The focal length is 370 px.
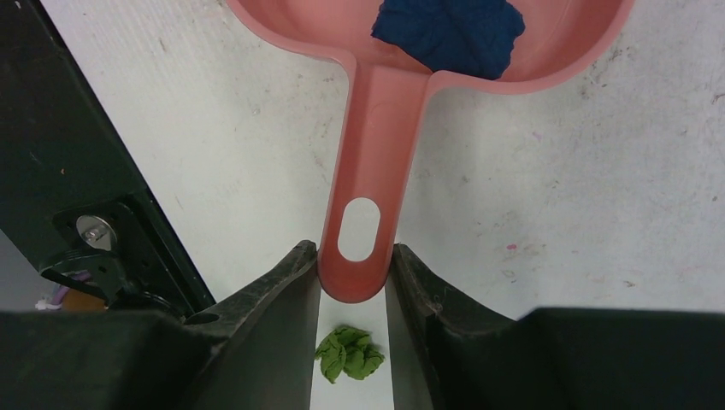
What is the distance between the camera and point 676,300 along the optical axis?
8.71 inches

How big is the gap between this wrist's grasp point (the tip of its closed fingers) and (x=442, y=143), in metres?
0.084

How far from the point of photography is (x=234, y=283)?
271mm

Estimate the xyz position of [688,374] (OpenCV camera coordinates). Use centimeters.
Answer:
(2.7, 1.4, 3.0)

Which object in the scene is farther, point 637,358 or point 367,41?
point 367,41

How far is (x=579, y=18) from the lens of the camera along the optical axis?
0.125 meters

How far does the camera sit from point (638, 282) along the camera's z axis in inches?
8.63

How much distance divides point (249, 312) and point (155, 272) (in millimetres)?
239

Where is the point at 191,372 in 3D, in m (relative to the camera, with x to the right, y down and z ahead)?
(-0.017, 0.017, 0.037)

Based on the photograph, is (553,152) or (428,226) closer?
(553,152)

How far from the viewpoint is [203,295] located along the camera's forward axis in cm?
28.6

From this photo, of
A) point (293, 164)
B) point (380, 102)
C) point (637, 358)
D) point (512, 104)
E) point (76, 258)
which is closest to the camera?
point (637, 358)

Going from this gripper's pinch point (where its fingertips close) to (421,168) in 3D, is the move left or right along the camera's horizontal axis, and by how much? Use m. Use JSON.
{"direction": "right", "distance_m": 0.037}

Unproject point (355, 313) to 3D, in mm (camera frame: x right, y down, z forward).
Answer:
(-3, 78, 267)

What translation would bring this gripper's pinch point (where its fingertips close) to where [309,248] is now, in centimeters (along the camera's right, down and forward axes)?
(-1.4, -0.3, -2.0)

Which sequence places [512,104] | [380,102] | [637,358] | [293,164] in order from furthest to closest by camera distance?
[293,164]
[512,104]
[380,102]
[637,358]

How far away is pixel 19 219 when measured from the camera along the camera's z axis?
271 mm

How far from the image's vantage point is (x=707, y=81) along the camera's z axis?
164 mm

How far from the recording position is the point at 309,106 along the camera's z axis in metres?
0.198

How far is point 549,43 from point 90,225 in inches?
11.83

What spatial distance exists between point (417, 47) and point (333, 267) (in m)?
0.082

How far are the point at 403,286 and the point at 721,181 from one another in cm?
19.3

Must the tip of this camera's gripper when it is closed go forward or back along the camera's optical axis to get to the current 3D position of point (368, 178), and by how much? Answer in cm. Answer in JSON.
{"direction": "back", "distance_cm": 2.1}

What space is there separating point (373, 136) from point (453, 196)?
100 millimetres

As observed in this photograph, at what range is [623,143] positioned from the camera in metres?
0.182

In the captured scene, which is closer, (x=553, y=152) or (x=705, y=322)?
(x=705, y=322)

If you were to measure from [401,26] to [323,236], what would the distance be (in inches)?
3.05
